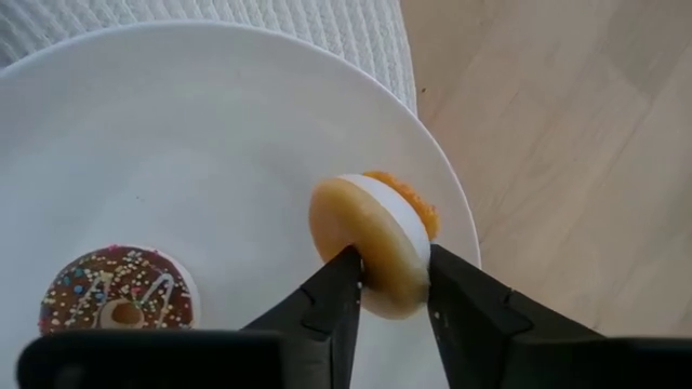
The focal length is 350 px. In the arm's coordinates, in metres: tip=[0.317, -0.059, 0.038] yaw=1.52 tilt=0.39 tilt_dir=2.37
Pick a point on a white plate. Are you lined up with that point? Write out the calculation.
White plate: pixel (162, 151)
Spot straight below the gripper: (381, 258)
Error right in the picture ≈ -0.068 m
Error up in the picture ≈ 0.034 m
Picture right, in the arm's axes = (cos(yaw), sin(yaw)) = (cos(1.52), sin(1.52)) = (0.051, 0.999)
Picture up, in the arm's axes = (-sin(yaw), cos(yaw)) = (-0.999, 0.051)
Move = error right * picture right + error up * picture up = -0.068 * (0.051, 0.999) + 0.034 * (-0.999, 0.051) = (-0.037, -0.066) m
New position = tip + move = (0.317, -0.059) + (-0.037, -0.066) = (0.280, -0.125) m
Distance to move = sqrt((-0.037)^2 + (-0.066)^2) = 0.076 m
Lined up (within 0.02 m)? 0.076 >= 0.02, so no
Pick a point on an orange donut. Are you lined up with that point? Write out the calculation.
Orange donut: pixel (380, 243)
Spot straight below the gripper: (381, 258)
Error right in the picture ≈ -0.006 m
Error up in the picture ≈ 0.009 m
Picture right, in the arm's axes = (cos(yaw), sin(yaw)) = (cos(1.52), sin(1.52)) = (0.051, 0.999)
Picture up, in the arm's axes = (-sin(yaw), cos(yaw)) = (-0.999, 0.051)
Move = error right * picture right + error up * picture up = -0.006 * (0.051, 0.999) + 0.009 * (-0.999, 0.051) = (-0.009, -0.006) m
New position = tip + move = (0.317, -0.059) + (-0.009, -0.006) = (0.308, -0.065) m
Distance to move = sqrt((-0.009)^2 + (-0.006)^2) = 0.011 m
Lined up (within 0.02 m)? 0.011 < 0.02, so yes
